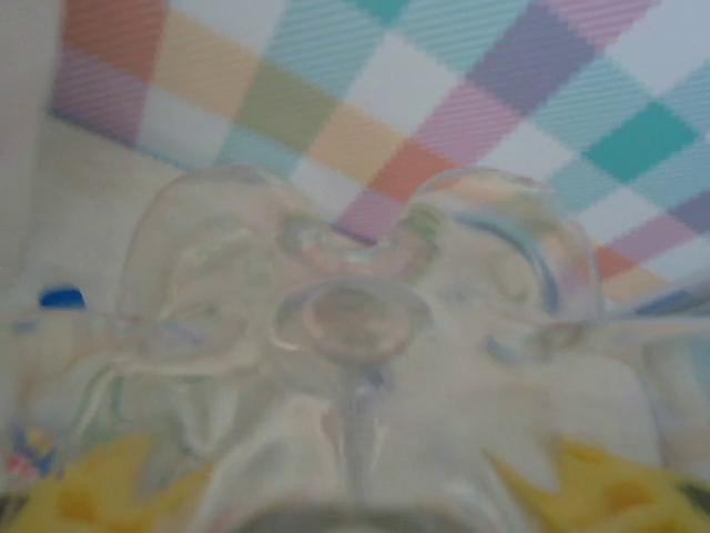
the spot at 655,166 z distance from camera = 19.7 inches
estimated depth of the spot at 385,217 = 23.3 inches
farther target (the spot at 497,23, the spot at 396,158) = the spot at 396,158
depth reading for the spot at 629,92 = 16.8 inches
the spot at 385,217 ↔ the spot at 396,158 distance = 4.1 inches
